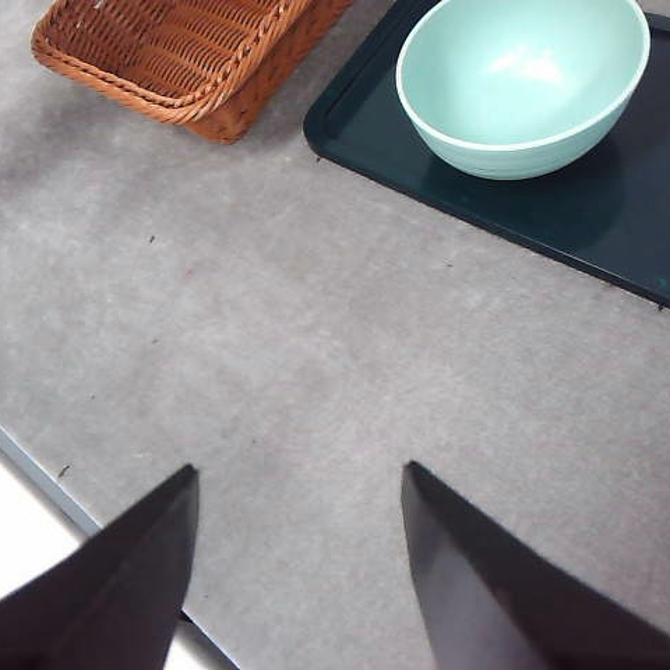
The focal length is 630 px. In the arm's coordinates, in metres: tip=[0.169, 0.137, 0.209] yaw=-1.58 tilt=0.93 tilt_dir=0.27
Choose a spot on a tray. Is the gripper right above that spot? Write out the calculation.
Tray: pixel (635, 215)
Where the gripper would land: (442, 597)
Offset right in the image ≈ 0.115 m
Offset up in the image ≈ 0.175 m
Image right, in the arm's axes = (cos(yaw), sin(yaw)) = (cos(-1.58), sin(-1.58)) = (-0.009, -1.000)
Image up, in the arm's axes = (-sin(yaw), cos(yaw)) = (1.000, -0.009)
Move = offset right * image right + offset up * image up = 0.115 * (-0.009, -1.000) + 0.175 * (1.000, -0.009) = (0.174, -0.117) m
New position = tip + move = (0.169, 0.137) + (0.174, -0.117) = (0.343, 0.020) m
Length of the move = sqrt(0.174^2 + (-0.117)^2) = 0.210 m
Lined up (within 0.02 m)? 0.210 >= 0.02, so no
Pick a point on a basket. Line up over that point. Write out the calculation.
Basket: pixel (194, 63)
Where the gripper would land: (442, 597)
Offset right in the image ≈ -0.139 m
Offset up in the image ≈ 0.367 m
Image right, in the arm's axes = (cos(yaw), sin(yaw)) = (cos(-1.58), sin(-1.58)) = (-0.009, -1.000)
Image up, in the arm's axes = (-sin(yaw), cos(yaw)) = (1.000, -0.009)
Move = offset right * image right + offset up * image up = -0.139 * (-0.009, -1.000) + 0.367 * (1.000, -0.009) = (0.368, 0.136) m
New position = tip + move = (0.169, 0.137) + (0.368, 0.136) = (0.537, 0.273) m
Length of the move = sqrt(0.368^2 + 0.136^2) = 0.392 m
Lined up to begin with (within 0.02 m)? 0.392 >= 0.02, so no
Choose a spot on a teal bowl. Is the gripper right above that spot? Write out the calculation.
Teal bowl: pixel (514, 87)
Where the gripper would land: (442, 597)
Offset right in the image ≈ 0.072 m
Offset up in the image ≈ 0.275 m
Image right, in the arm's axes = (cos(yaw), sin(yaw)) = (cos(-1.58), sin(-1.58)) = (-0.009, -1.000)
Image up, in the arm's axes = (-sin(yaw), cos(yaw)) = (1.000, -0.009)
Move = offset right * image right + offset up * image up = 0.072 * (-0.009, -1.000) + 0.275 * (1.000, -0.009) = (0.274, -0.074) m
New position = tip + move = (0.169, 0.137) + (0.274, -0.074) = (0.443, 0.063) m
Length of the move = sqrt(0.274^2 + (-0.074)^2) = 0.284 m
Lined up (within 0.02 m)? 0.284 >= 0.02, so no
